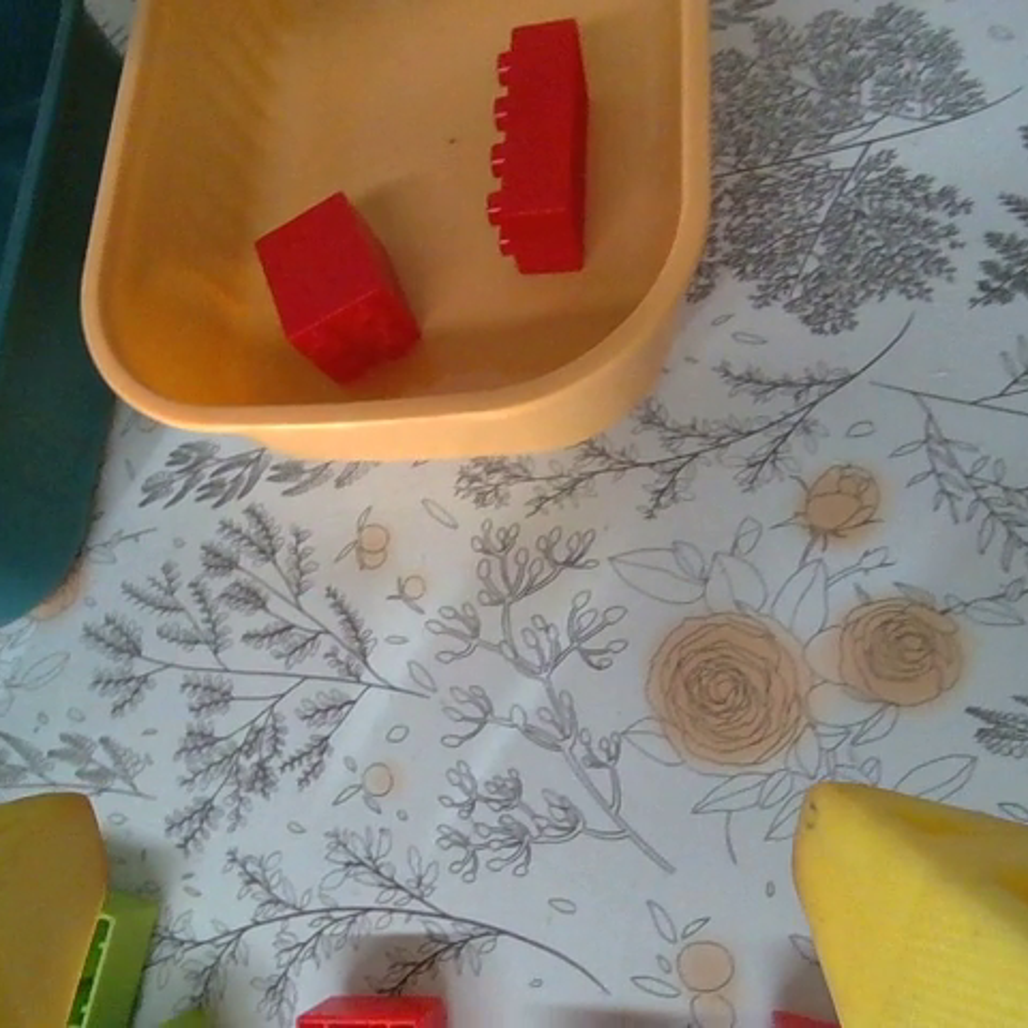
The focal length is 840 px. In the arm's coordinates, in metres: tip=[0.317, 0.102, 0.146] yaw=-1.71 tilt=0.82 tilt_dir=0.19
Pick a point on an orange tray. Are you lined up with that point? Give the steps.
Orange tray: pixel (258, 106)
Spot straight below the gripper: (613, 807)
Error right in the image ≈ -0.104 m
Error up in the image ≈ 0.236 m
Image right, in the arm's axes = (cos(yaw), sin(yaw)) = (cos(-1.71), sin(-1.71)) = (-0.139, -0.990)
Image up, in the arm's axes = (-sin(yaw), cos(yaw)) = (0.990, -0.139)
Move = error right × image right + error up × image up = -0.104 × (-0.139, -0.990) + 0.236 × (0.990, -0.139) = (0.248, 0.070) m
Goal = tip + move = (0.317, 0.102) + (0.248, 0.070) = (0.565, 0.172) m
Length of the move = √(0.248² + 0.070²) = 0.258 m
Lined up (within 0.02 m)? 0.258 ≥ 0.02, so no
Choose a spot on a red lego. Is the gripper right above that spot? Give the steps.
Red lego: pixel (343, 311)
Spot straight below the gripper: (613, 807)
Error right in the image ≈ -0.060 m
Error up in the image ≈ 0.133 m
Image right, in the arm's axes = (cos(yaw), sin(yaw)) = (cos(-1.71), sin(-1.71)) = (-0.139, -0.990)
Image up, in the arm's axes = (-sin(yaw), cos(yaw)) = (0.990, -0.139)
Move = error right × image right + error up × image up = -0.060 × (-0.139, -0.990) + 0.133 × (0.990, -0.139) = (0.140, 0.041) m
Goal = tip + move = (0.317, 0.102) + (0.140, 0.041) = (0.457, 0.143) m
Length of the move = √(0.140² + 0.041²) = 0.146 m
Lined up (within 0.02 m)? 0.146 ≥ 0.02, so no
